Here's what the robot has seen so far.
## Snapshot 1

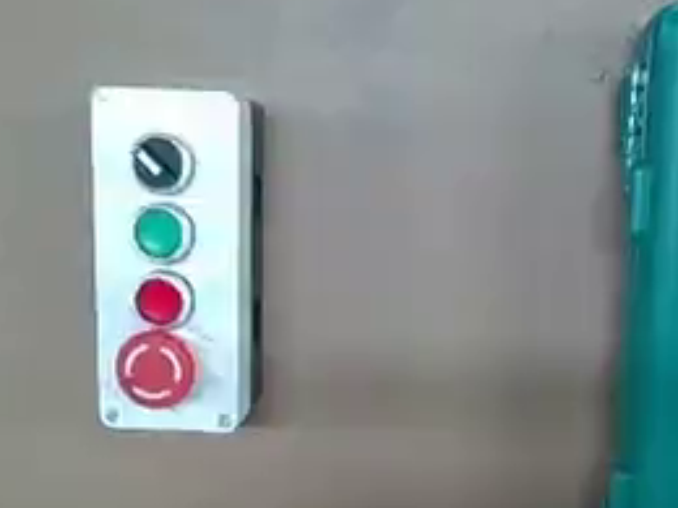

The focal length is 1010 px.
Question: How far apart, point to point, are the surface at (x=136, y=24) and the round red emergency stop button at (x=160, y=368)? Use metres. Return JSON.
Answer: {"answer_m": 0.193}

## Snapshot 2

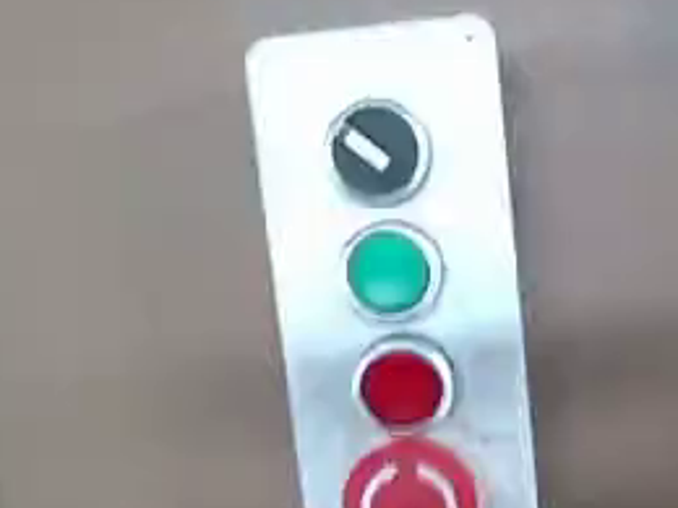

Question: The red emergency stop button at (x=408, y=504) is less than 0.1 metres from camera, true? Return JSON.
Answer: {"answer": false}

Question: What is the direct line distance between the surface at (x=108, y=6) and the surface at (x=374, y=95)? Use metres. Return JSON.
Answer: {"answer_m": 0.128}

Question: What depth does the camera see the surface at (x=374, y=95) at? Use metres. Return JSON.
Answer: {"answer_m": 0.291}

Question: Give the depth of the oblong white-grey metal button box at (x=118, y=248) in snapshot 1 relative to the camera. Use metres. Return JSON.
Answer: {"answer_m": 0.517}

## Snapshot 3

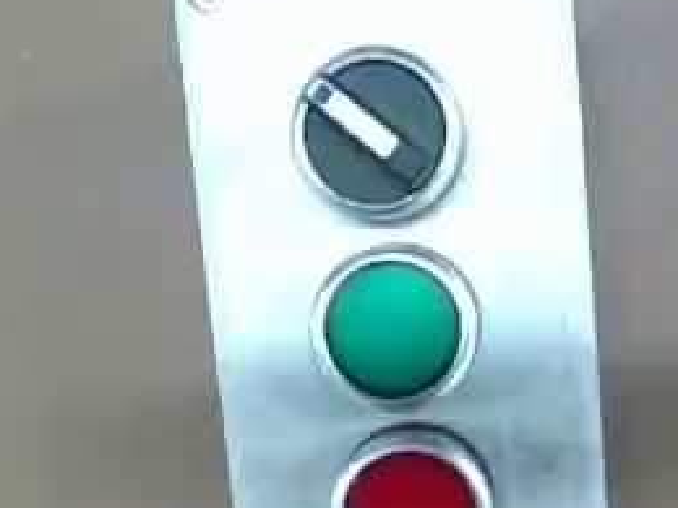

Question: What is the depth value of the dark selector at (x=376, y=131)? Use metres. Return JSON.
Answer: {"answer_m": 0.171}

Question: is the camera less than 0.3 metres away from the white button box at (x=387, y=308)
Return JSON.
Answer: {"answer": true}

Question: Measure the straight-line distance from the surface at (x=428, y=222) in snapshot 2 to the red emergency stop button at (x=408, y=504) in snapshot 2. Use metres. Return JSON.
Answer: {"answer_m": 0.081}

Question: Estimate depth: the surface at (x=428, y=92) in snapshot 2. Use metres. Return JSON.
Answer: {"answer_m": 0.288}

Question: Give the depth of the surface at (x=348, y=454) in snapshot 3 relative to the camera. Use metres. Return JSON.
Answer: {"answer_m": 0.181}

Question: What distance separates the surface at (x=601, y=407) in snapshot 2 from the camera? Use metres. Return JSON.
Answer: {"answer_m": 0.352}

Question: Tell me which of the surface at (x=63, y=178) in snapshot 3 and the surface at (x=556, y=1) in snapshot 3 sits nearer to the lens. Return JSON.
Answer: {"answer": "surface at (x=556, y=1) in snapshot 3"}

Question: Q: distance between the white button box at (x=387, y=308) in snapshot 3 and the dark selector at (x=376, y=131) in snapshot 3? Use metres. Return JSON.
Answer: {"answer_m": 0.030}

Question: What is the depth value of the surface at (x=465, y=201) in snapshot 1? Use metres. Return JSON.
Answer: {"answer_m": 0.561}

